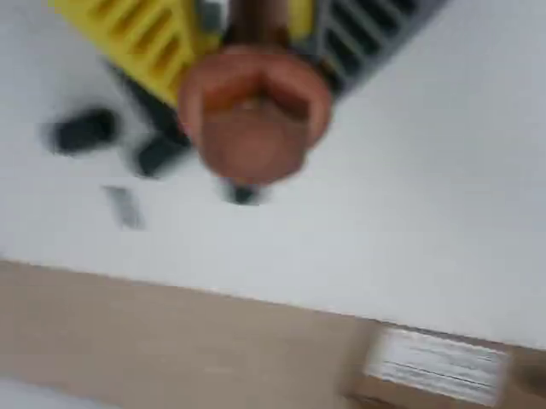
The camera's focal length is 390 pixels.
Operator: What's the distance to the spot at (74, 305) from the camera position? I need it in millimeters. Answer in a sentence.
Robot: I'd say 267 mm.
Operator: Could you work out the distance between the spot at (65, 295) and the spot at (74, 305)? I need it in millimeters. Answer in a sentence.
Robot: I get 11 mm.
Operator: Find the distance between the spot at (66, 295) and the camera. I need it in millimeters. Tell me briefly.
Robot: About 271 mm from the camera.
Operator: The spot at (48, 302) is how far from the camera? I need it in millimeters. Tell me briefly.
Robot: Approximately 264 mm.
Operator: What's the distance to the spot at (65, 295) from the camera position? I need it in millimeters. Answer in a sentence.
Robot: The spot at (65, 295) sits about 271 mm away.
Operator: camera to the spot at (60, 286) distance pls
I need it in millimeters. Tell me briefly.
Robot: 276 mm or so.
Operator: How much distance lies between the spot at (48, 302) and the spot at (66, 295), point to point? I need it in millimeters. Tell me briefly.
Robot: Best guess: 12 mm.
